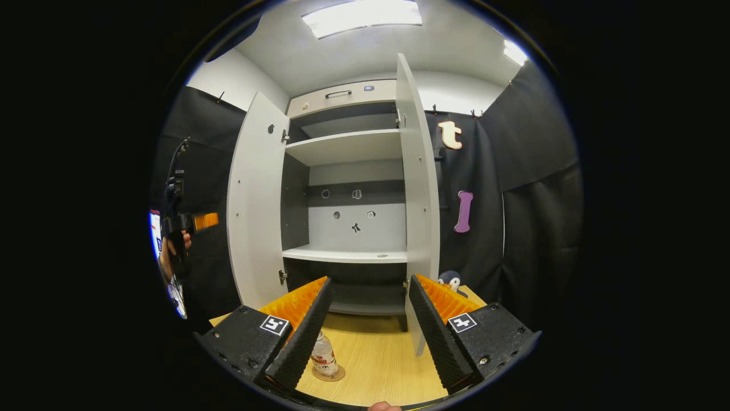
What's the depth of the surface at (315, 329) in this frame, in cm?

About 8.7 centimeters

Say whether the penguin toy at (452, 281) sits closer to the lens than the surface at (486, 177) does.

Yes

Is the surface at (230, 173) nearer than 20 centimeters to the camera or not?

No

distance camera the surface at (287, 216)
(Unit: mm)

About 673 millimeters

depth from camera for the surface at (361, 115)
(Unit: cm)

About 61.9 centimeters

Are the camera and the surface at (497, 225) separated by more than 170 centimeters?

No

